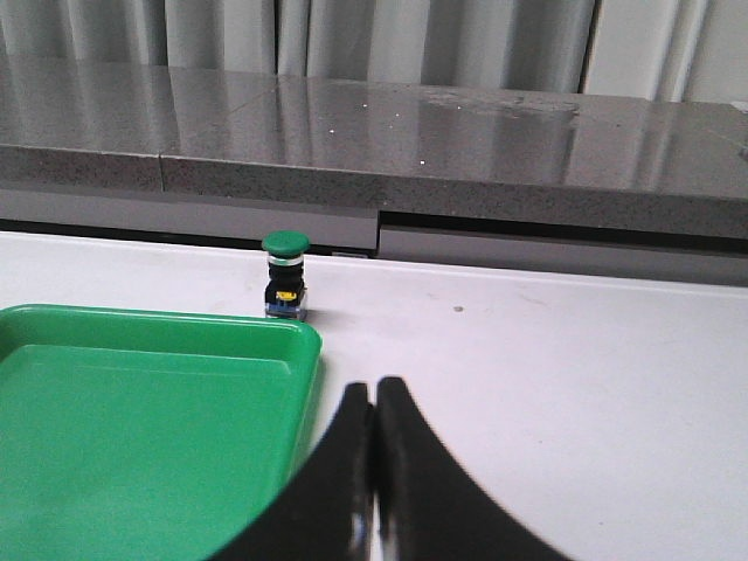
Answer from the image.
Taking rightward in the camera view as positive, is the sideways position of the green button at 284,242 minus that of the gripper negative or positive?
negative
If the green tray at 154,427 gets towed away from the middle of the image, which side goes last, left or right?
right
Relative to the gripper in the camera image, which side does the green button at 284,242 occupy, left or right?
left
